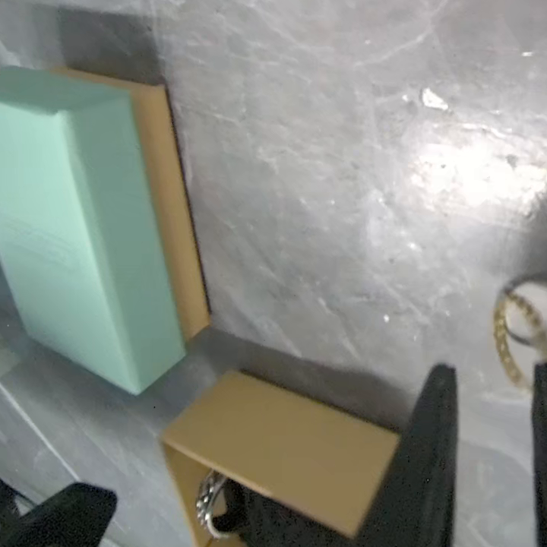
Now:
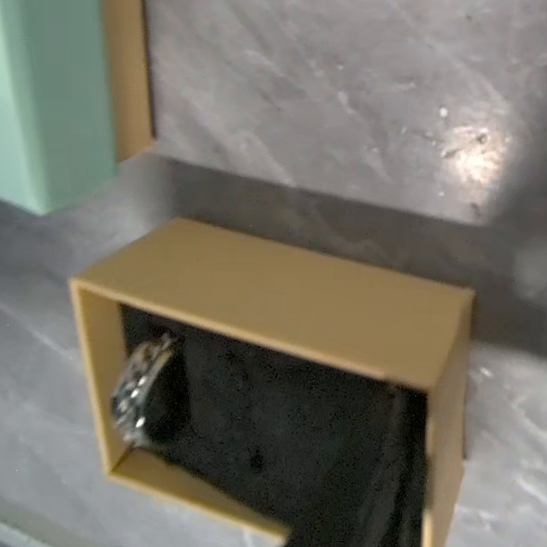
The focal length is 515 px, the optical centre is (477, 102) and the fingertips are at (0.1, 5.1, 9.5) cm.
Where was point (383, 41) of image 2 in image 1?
[341, 269]
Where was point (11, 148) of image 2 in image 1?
[117, 357]
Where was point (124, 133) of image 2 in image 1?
[188, 325]
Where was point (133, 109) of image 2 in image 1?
[192, 305]
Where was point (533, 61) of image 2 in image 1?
[436, 292]
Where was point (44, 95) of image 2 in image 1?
[133, 322]
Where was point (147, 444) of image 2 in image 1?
[217, 534]
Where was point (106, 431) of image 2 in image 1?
[191, 522]
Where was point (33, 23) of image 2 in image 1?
[122, 282]
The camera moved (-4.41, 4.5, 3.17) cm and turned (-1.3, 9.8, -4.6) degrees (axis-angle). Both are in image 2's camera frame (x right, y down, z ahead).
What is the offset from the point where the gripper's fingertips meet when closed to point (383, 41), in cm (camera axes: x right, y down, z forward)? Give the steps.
Match in image 1: (341, 269)
Lens distortion: small, but non-square pixels can throw off triangulation
Depth by eye ≈ 9.6 cm
Right of the camera = (x − centre x) × depth / focal length = (383 − 477) × 9.6 / 515 = -1.8 cm
Down from the camera = (y − centre y) × depth / focal length = (41 − 102) × 9.6 / 515 = -1.1 cm
From the fingertips = (right, down, depth) − fingertips = (-1.8, -1.1, 9.6) − (0.1, 5.1, 9.5) = (-1.9, -6.2, 0.1) cm
Between the fingers? no
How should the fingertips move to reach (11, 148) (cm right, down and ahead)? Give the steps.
Match in image 1: (117, 357)
Lens distortion: small, but non-square pixels can throw off triangulation
Depth by eye ≈ 9.0 cm
Right of the camera = (x − centre x) × depth / focal length = (11 − 477) × 9.0 / 515 = -8.1 cm
Down from the camera = (y − centre y) × depth / focal length = (148 − 102) × 9.0 / 515 = 0.8 cm
From the fingertips = (right, down, depth) − fingertips = (-8.1, 0.8, 9.0) − (0.1, 5.1, 9.5) = (-8.2, -4.3, -0.5) cm
Between the fingers? no
